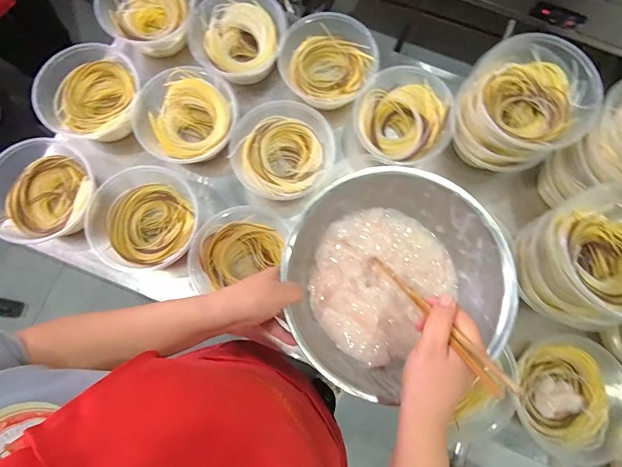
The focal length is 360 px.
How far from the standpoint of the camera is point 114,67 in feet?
2.117

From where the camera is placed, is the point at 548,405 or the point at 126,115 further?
the point at 126,115

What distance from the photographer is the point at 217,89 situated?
625 millimetres

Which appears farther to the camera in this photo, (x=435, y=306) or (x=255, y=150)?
(x=255, y=150)

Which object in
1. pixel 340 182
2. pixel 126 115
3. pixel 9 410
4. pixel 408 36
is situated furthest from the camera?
pixel 408 36

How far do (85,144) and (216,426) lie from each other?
22.50 inches

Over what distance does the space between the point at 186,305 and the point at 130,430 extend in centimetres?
15.1

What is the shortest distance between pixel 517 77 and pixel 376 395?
1.609ft

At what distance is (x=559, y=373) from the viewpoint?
0.548 meters

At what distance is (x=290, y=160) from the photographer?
0.649 meters

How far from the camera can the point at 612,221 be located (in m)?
0.481

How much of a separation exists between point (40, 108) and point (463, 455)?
5.080ft

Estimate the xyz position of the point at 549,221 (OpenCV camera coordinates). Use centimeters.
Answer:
(32.1, -1.6, 49.1)

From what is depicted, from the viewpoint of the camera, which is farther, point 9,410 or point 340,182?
point 340,182

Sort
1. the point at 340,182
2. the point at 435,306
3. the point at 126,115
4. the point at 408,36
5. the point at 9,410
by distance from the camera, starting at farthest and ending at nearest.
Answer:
the point at 408,36 → the point at 126,115 → the point at 340,182 → the point at 435,306 → the point at 9,410

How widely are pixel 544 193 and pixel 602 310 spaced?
269mm

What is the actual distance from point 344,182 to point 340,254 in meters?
0.105

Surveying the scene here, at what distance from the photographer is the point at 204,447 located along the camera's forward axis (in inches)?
9.88

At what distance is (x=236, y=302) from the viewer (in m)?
0.381

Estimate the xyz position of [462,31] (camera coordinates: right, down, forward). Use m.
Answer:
(0.651, -0.868, 1.562)

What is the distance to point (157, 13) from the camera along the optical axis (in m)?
0.681

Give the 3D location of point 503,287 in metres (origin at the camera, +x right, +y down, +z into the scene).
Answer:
(0.225, 0.063, 0.427)

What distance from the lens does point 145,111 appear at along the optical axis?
61.9cm
